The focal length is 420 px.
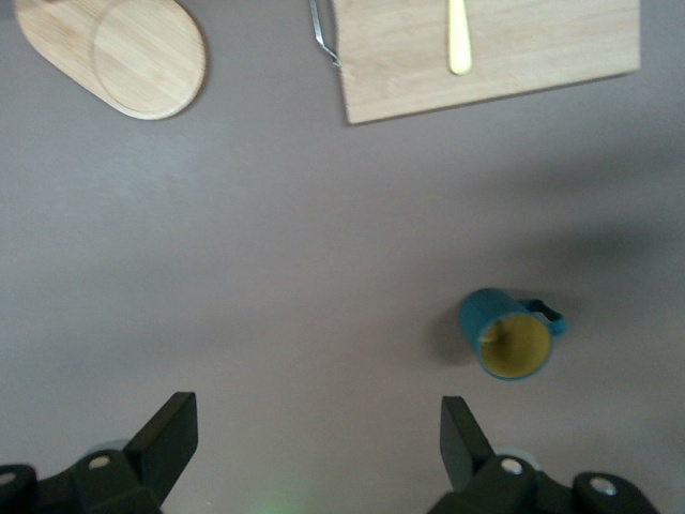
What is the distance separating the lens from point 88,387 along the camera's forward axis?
572 mm

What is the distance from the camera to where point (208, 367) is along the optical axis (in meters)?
0.564

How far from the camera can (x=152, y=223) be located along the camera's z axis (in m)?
0.519

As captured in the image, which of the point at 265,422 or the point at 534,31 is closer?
the point at 534,31

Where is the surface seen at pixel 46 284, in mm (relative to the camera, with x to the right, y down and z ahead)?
(-392, 30, 538)

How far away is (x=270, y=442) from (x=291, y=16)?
0.551 meters

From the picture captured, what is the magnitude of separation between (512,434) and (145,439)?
58.4cm

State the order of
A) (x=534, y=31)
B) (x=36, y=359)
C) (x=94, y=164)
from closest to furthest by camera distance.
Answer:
1. (x=534, y=31)
2. (x=94, y=164)
3. (x=36, y=359)

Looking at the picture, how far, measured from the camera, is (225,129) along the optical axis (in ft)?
1.618

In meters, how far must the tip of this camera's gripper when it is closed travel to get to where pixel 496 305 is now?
0.361

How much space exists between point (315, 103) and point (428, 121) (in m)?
0.135

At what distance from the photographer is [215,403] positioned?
576 mm

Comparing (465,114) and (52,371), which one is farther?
(52,371)

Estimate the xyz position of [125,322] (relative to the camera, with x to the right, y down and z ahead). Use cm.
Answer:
(-29.3, 8.2, 55.0)

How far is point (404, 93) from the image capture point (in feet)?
1.531

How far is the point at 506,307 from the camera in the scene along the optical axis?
46.2cm

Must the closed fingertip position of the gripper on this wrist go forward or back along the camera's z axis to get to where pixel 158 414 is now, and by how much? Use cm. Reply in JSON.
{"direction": "back", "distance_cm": 3.4}

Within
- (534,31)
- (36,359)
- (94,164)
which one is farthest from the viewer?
(36,359)

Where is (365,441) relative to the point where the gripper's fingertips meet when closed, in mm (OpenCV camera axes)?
(38, 194, 424)

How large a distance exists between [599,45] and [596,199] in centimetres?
17.4

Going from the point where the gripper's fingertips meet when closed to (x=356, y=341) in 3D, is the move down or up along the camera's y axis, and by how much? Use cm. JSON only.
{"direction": "down", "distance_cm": 4.3}

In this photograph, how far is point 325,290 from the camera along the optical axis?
538 millimetres

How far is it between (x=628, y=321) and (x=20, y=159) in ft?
2.623

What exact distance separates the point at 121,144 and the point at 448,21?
404 mm

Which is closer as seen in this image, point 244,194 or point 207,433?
point 244,194

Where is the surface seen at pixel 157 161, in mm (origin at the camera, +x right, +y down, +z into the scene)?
(-229, -122, 502)

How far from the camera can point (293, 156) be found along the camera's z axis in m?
0.500
